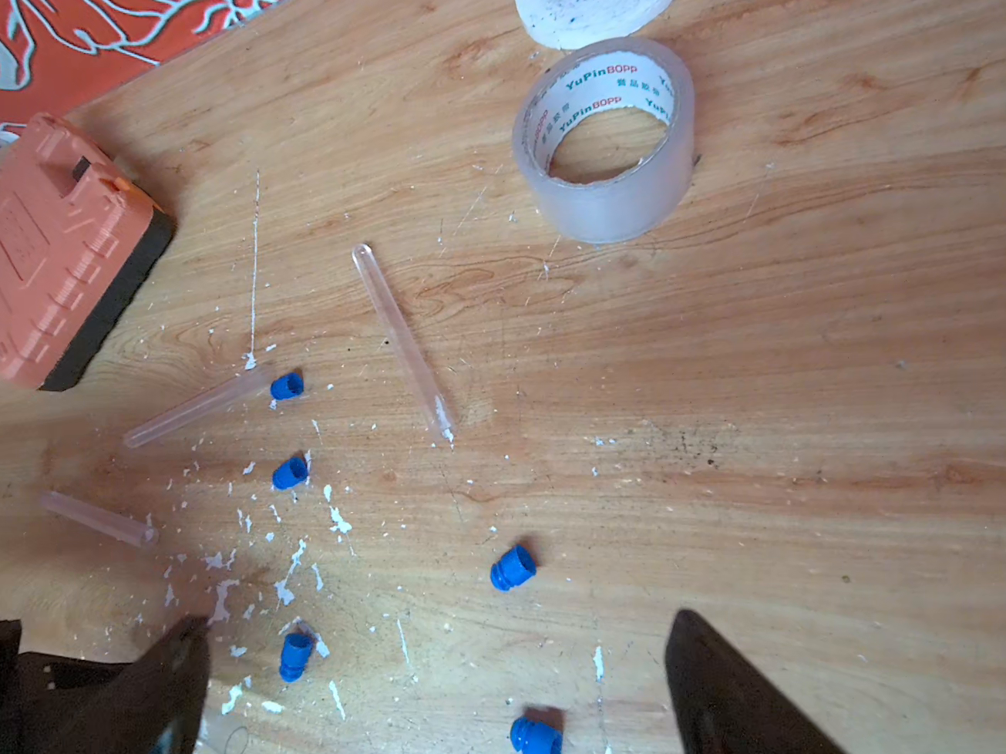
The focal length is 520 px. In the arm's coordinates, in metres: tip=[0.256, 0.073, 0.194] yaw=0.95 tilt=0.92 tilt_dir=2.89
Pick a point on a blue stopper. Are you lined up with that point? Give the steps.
Blue stopper: pixel (515, 567)
Spot straight below the gripper: (608, 596)
Gap right in the picture ≈ -0.043 m
Gap up in the picture ≈ 0.011 m
Picture right, in the arm's axes = (cos(yaw), sin(yaw)) = (cos(0.95), sin(0.95)) = (0.582, 0.813)
Picture up, in the arm's axes = (-sin(yaw), cos(yaw)) = (-0.813, 0.582)
Move = gap right × picture right + gap up × picture up = -0.043 × (0.582, 0.813) + 0.011 × (-0.813, 0.582) = (-0.034, -0.029) m
New position = tip + move = (0.256, 0.073) + (-0.034, -0.029) = (0.222, 0.044) m
Length of the move = √((-0.034)² + (-0.029)²) = 0.045 m
Lined up (within 0.02 m)? 0.045 ≥ 0.02, so no
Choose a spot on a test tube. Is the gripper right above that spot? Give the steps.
Test tube: pixel (418, 371)
Spot straight below the gripper: (608, 596)
Gap right in the picture ≈ -0.104 m
Gap up in the picture ≈ 0.119 m
Picture right, in the arm's axes = (cos(yaw), sin(yaw)) = (cos(0.95), sin(0.95)) = (0.582, 0.813)
Picture up, in the arm's axes = (-sin(yaw), cos(yaw)) = (-0.813, 0.582)
Move = gap right × picture right + gap up × picture up = -0.104 × (0.582, 0.813) + 0.119 × (-0.813, 0.582) = (-0.157, -0.015) m
New position = tip + move = (0.256, 0.073) + (-0.157, -0.015) = (0.099, 0.058) m
Length of the move = √((-0.157)² + (-0.015)²) = 0.158 m
Lined up (within 0.02 m)? 0.158 ≥ 0.02, so no
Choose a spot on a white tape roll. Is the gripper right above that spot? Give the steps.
White tape roll: pixel (572, 12)
Spot straight below the gripper: (608, 596)
Gap right in the picture ≈ 0.016 m (measured parallel to the ground, though from here the point appears left of the landing spot)
Gap up in the picture ≈ 0.339 m
Picture right, in the arm's axes = (cos(yaw), sin(yaw)) = (cos(0.95), sin(0.95)) = (0.582, 0.813)
Picture up, in the arm's axes = (-sin(yaw), cos(yaw)) = (-0.813, 0.582)
Move = gap right × picture right + gap up × picture up = 0.016 × (0.582, 0.813) + 0.339 × (-0.813, 0.582) = (-0.266, 0.210) m
New position = tip + move = (0.256, 0.073) + (-0.266, 0.210) = (-0.010, 0.283) m
Length of the move = √((-0.266)² + 0.210²) = 0.339 m
Lined up (within 0.02 m)? 0.339 ≥ 0.02, so no
